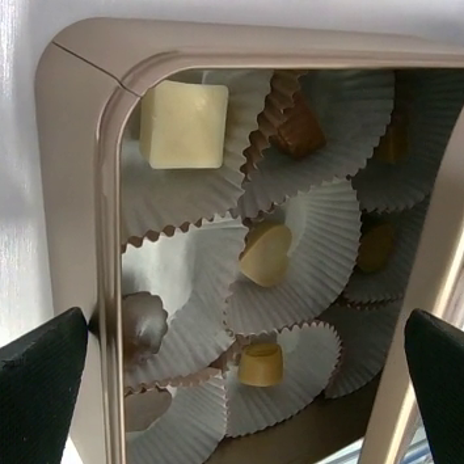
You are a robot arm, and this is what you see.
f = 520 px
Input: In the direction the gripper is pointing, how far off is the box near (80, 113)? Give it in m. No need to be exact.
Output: 0.03 m
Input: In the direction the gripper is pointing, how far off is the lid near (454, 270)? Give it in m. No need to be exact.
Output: 0.02 m
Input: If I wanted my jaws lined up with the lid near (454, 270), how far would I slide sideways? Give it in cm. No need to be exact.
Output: Right by 6 cm
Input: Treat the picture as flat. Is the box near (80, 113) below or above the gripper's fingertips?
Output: Above
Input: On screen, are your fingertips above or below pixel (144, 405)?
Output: Above
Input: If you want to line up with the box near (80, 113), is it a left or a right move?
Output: Left
